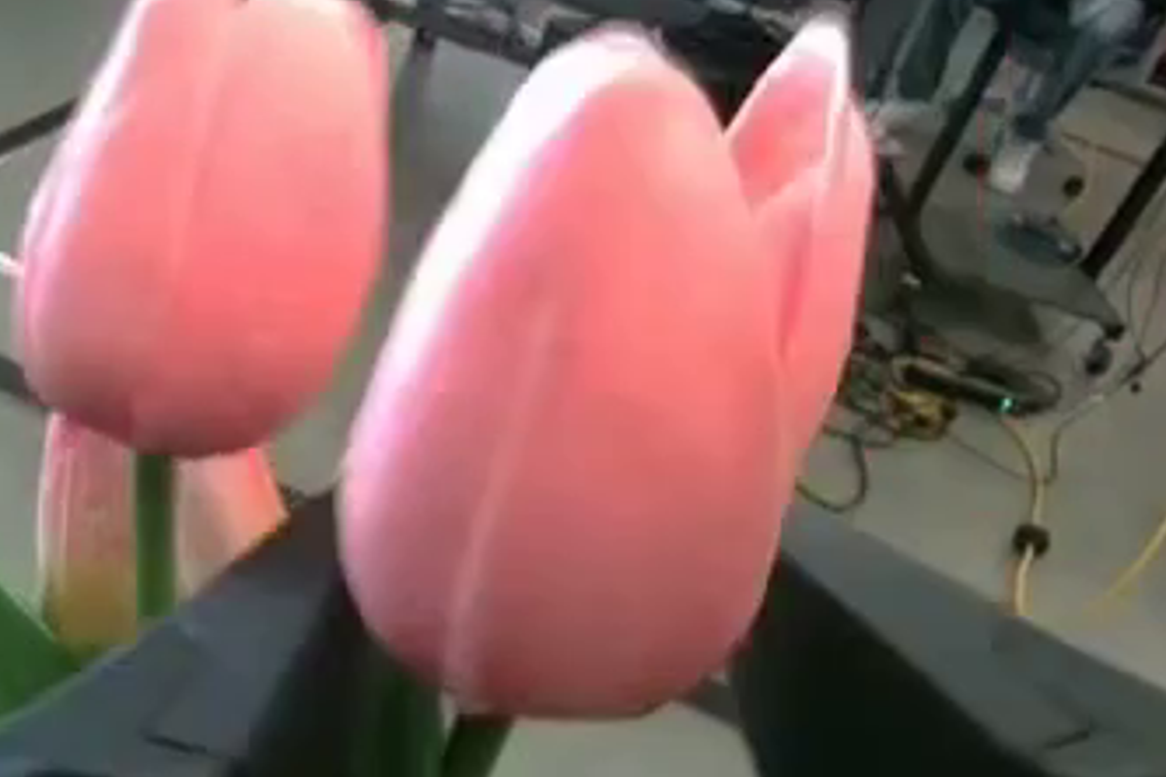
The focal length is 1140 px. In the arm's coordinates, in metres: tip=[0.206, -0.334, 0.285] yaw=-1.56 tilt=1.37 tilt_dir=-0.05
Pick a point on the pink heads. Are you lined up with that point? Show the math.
Pink heads: at (579, 386)
Going straight down, the gripper lands at: (576, 531)
Gap right in the picture ≈ -0.012 m
Gap up in the picture ≈ -0.026 m (measured parallel to the ground, though from here the point appears above the landing spot)
Picture right, in the arm's axes = (cos(yaw), sin(yaw)) = (cos(-1.56), sin(-1.56)) = (0.011, -1.000)
Picture up, in the arm's axes = (-sin(yaw), cos(yaw)) = (1.000, 0.011)
Move = gap right · picture right + gap up · picture up = -0.012 · (0.011, -1.000) + (-0.026) · (1.000, 0.011) = (-0.026, 0.012) m
New position = tip + move = (0.206, -0.334) + (-0.026, 0.012) = (0.180, -0.322) m
Distance to move = √((-0.026)² + 0.012²) = 0.029 m
Lined up (within 0.02 m)? 0.029 ≥ 0.02, so no
